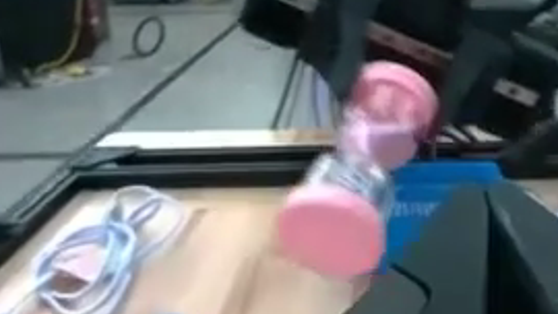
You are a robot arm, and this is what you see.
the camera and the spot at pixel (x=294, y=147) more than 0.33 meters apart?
yes
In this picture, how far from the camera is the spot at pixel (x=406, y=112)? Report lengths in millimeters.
311 millimeters
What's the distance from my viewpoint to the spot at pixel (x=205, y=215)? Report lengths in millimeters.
718 millimeters
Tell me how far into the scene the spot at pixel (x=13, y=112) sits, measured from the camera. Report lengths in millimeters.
3801 millimeters
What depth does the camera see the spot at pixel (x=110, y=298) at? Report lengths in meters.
0.588 meters
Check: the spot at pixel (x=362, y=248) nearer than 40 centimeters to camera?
yes
